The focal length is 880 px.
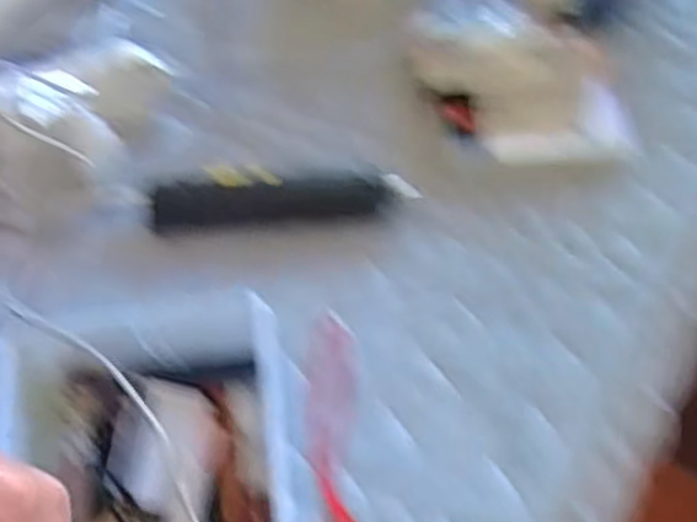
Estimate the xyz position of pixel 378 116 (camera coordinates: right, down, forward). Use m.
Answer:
(0.021, -0.105, 0.632)

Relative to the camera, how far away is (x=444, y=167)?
2.006ft

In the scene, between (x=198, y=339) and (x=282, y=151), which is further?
(x=282, y=151)

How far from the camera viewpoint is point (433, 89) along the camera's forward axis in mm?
618

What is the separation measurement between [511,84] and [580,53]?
0.055m

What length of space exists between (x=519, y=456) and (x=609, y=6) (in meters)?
0.385

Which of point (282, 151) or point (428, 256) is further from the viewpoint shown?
point (282, 151)

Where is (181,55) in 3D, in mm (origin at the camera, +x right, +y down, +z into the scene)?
(-130, -160, 676)

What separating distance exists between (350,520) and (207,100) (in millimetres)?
334

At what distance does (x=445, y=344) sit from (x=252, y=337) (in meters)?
0.123

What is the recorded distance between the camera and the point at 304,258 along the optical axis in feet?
1.874

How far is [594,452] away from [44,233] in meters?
0.373

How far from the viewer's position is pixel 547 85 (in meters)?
0.614

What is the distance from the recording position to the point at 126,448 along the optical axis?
0.476 m

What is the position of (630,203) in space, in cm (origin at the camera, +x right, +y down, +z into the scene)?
(18.6, -3.8, 58.2)

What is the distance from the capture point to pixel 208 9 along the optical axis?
71.7cm

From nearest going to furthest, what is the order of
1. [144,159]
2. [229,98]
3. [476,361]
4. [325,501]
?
[325,501], [476,361], [144,159], [229,98]

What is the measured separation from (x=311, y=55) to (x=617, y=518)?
0.383 meters

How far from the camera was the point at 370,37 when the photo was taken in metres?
0.644

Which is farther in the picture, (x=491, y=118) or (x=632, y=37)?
(x=632, y=37)

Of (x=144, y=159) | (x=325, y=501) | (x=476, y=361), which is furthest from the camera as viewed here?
(x=144, y=159)

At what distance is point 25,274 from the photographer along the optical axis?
554 mm

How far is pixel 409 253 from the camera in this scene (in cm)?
57.3
